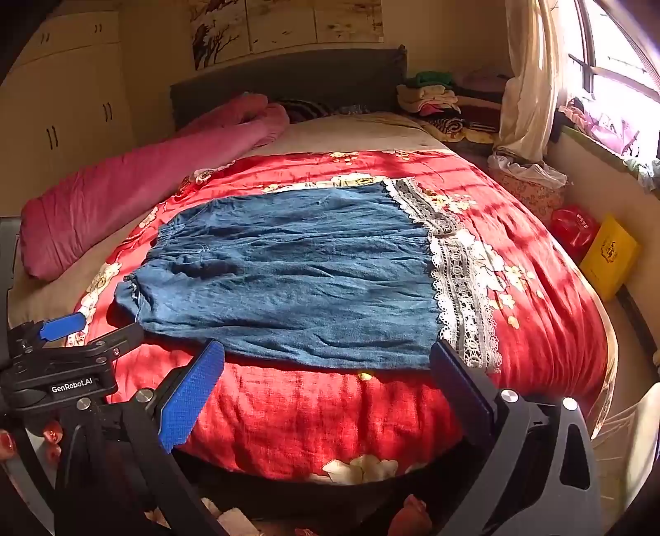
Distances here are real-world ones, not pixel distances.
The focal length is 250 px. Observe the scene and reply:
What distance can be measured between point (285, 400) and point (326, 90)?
214.9 centimetres

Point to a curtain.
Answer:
[528,82]

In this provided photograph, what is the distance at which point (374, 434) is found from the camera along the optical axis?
0.621ft

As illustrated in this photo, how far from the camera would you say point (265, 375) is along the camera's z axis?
0.729ft

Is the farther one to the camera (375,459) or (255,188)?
(255,188)

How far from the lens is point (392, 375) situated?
0.212m

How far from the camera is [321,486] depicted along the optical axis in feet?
0.595

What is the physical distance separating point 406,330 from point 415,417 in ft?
0.277

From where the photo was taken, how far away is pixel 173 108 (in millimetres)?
1750

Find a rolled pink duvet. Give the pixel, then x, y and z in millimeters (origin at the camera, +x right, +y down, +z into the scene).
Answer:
(144, 181), at (-551, -271, 580)

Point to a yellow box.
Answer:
[608, 257]

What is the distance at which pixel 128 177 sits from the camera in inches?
21.25

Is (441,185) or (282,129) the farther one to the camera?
(282,129)

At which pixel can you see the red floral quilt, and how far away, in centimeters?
(313, 412), 20.0 centimeters

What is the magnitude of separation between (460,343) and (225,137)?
38.92 inches

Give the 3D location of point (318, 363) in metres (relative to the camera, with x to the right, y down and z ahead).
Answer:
(-0.009, 0.084, 0.221)

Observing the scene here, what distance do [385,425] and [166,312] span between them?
0.268 metres

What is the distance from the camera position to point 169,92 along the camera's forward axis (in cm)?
165.6

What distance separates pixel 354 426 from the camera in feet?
0.636

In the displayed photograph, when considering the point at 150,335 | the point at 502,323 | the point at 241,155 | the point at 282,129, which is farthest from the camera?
the point at 282,129

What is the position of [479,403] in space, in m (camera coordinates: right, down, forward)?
(0.050, 0.044, 0.064)
